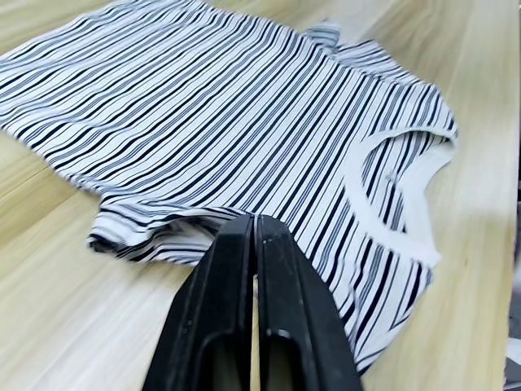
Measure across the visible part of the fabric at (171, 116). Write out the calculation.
True size ~ 43.9 cm
Opposite edges: (20, 46), (431, 237)
Size in the image = sqrt((431 - 20)**2 + (237 - 46)**2) = 453 px
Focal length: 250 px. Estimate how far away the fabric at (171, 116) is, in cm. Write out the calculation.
Depth = focal length * true size / size in the image = 250 * 43.9 / 453 = 24.2 cm
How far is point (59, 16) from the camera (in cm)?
28.4
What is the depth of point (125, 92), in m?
0.237
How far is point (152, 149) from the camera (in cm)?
20.8
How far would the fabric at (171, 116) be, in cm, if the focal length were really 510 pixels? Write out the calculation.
Depth = focal length * true size / size in the image = 510 * 43.9 / 453 = 49.4 cm
